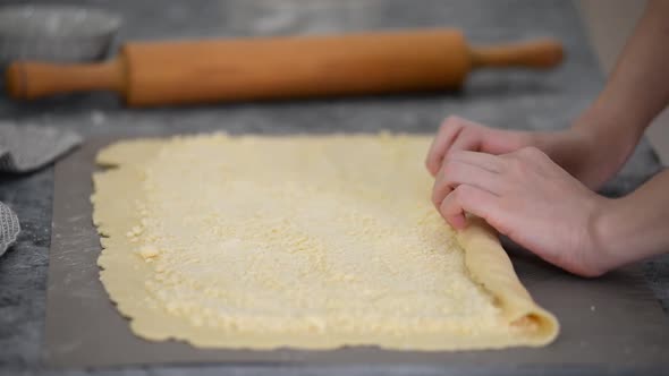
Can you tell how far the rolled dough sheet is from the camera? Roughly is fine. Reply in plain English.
Roughly 809 millimetres from the viewpoint.
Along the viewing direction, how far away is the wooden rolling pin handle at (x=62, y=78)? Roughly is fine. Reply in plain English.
Somewhere near 1064 millimetres.
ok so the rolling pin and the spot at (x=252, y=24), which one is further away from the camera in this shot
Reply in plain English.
It's the spot at (x=252, y=24).
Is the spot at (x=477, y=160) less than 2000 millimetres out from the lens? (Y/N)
Y.
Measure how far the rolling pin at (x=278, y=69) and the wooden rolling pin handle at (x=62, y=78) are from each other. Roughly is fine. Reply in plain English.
That's roughly 170 millimetres.
